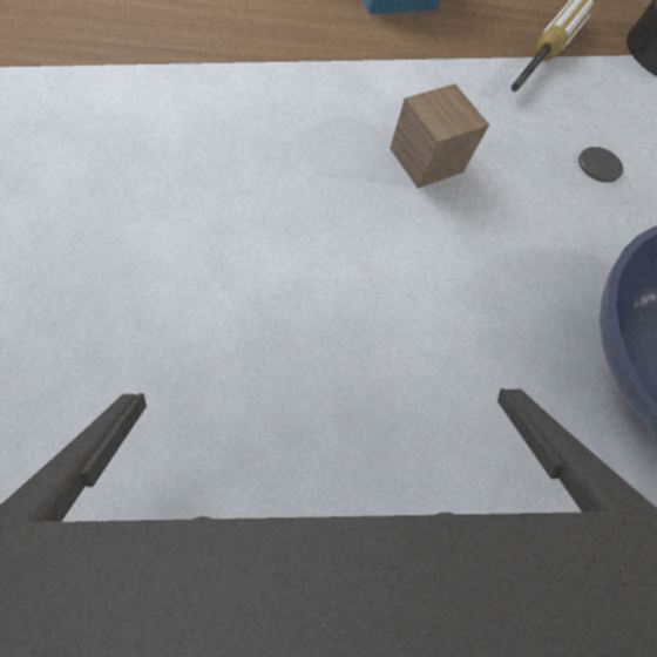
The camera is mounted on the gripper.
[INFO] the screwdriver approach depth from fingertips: 15.6 cm
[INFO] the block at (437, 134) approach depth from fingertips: 7.8 cm
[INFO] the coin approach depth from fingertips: 10.9 cm
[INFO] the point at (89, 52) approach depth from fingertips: 13.8 cm
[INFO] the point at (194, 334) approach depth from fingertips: 3.5 cm
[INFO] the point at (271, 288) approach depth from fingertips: 5.1 cm
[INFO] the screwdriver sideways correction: 12.2 cm to the right
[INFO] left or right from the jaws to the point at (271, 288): left
